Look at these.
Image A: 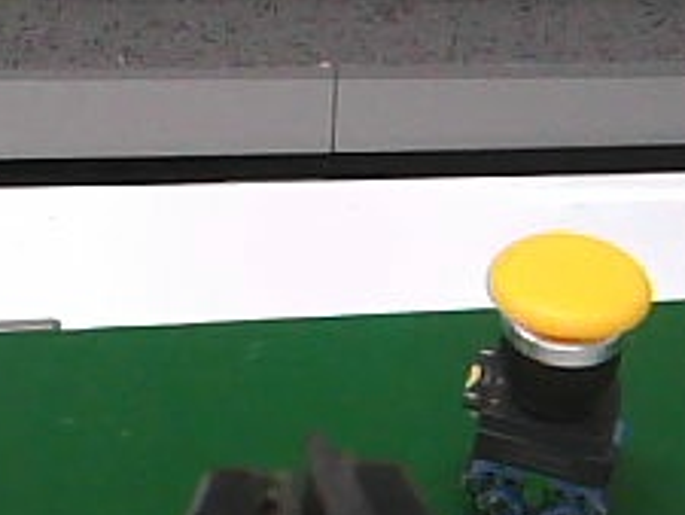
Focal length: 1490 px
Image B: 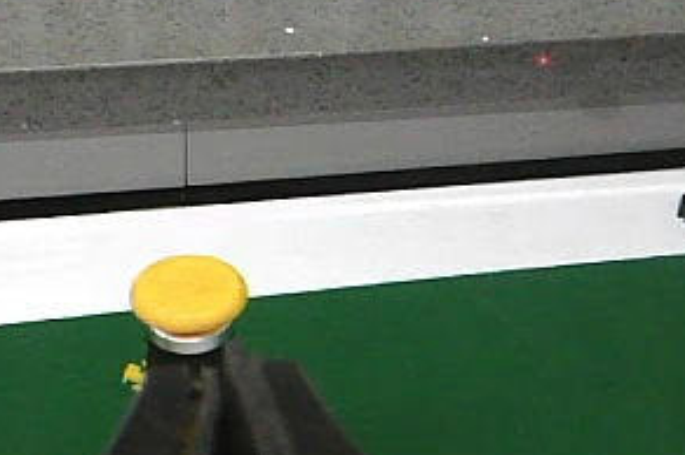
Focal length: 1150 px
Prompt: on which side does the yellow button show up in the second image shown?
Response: Left

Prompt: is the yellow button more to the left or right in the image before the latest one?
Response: Right

